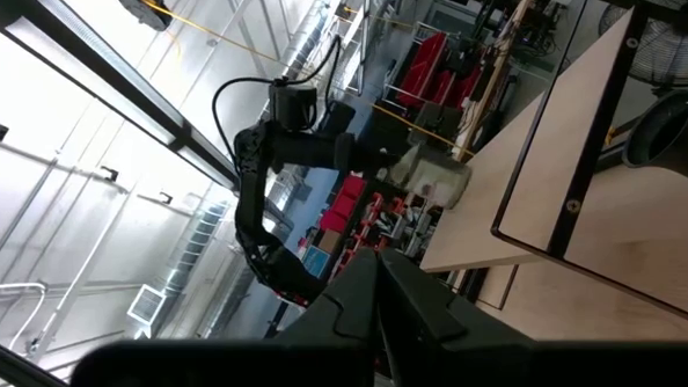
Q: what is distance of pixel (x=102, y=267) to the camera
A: ~3.12 m
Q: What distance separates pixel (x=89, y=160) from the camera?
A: ~2.61 m
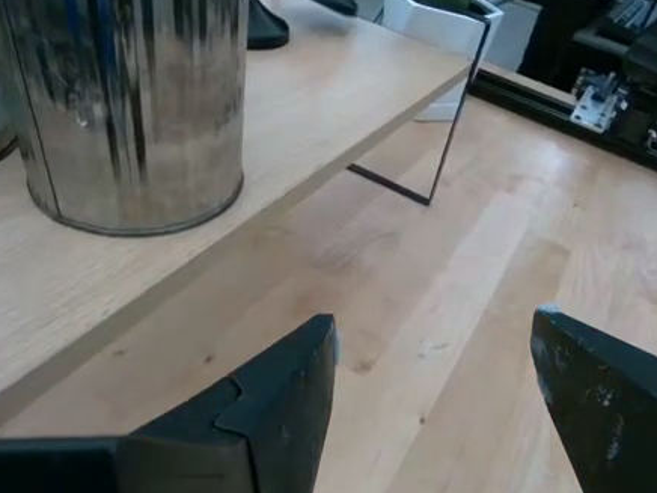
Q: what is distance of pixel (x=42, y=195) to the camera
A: ~0.17 m
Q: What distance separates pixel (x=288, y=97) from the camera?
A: ~0.28 m
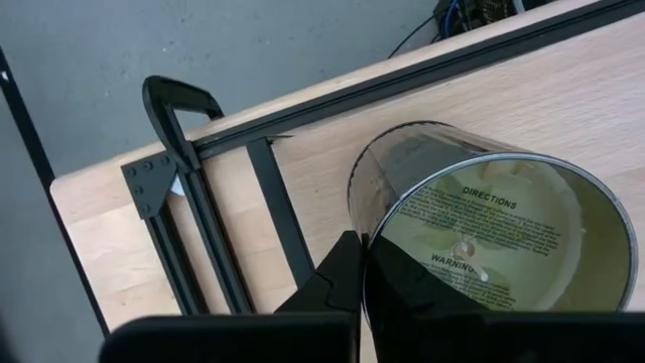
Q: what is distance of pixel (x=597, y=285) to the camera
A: ~0.11 m
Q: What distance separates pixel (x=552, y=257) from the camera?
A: ~0.12 m
